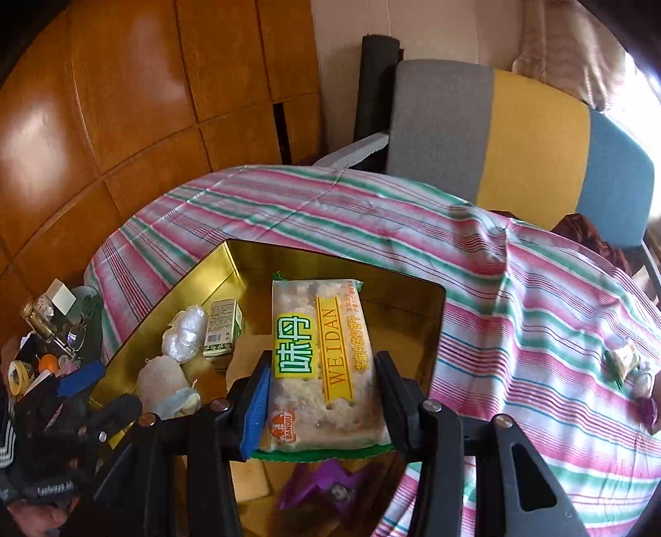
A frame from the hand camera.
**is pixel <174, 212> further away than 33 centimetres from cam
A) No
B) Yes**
B

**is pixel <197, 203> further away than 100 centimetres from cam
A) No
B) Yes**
A

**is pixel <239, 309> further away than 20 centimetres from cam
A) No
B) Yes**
B

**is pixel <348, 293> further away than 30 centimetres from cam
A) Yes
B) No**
B

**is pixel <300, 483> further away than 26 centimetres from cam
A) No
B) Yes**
A

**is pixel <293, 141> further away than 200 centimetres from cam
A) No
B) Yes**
A

